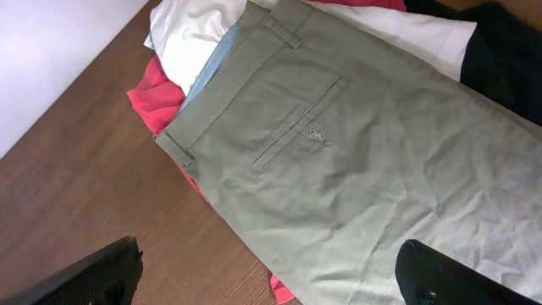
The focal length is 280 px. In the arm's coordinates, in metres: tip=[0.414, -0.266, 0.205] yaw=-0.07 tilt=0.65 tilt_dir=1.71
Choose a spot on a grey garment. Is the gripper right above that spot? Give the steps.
Grey garment: at (349, 156)
Going straight down, the gripper lands at: (297, 225)
Offset right in the picture ≈ 0.052 m
Offset up in the picture ≈ 0.066 m
Picture right, in the arm's axes = (cos(yaw), sin(yaw)) = (cos(-0.07), sin(-0.07)) = (0.998, -0.070)
Picture up, in the arm's axes = (-sin(yaw), cos(yaw)) = (0.070, 0.998)
Move = offset right × picture right + offset up × picture up = 0.052 × (0.998, -0.070) + 0.066 × (0.070, 0.998) = (0.057, 0.062) m
Target = tip + move = (0.414, -0.266) + (0.057, 0.062) = (0.471, -0.204) m
Distance to move = √(0.057² + 0.062²) = 0.084 m
Lined up (within 0.02 m)? 0.084 ≥ 0.02, so no
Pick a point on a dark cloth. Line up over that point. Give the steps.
Dark cloth: at (501, 68)
Going straight down, the gripper lands at: (297, 225)
Offset right in the picture ≈ 0.204 m
Offset up in the picture ≈ 0.153 m
Picture right, in the arm's axes = (cos(yaw), sin(yaw)) = (cos(-0.07), sin(-0.07)) = (0.998, -0.070)
Picture up, in the arm's axes = (-sin(yaw), cos(yaw)) = (0.070, 0.998)
Move = offset right × picture right + offset up × picture up = 0.204 × (0.998, -0.070) + 0.153 × (0.070, 0.998) = (0.214, 0.138) m
Target = tip + move = (0.414, -0.266) + (0.214, 0.138) = (0.628, -0.128) m
Distance to move = √(0.214² + 0.138²) = 0.255 m
Lined up to begin with (within 0.02 m)? 0.255 ≥ 0.02, so no
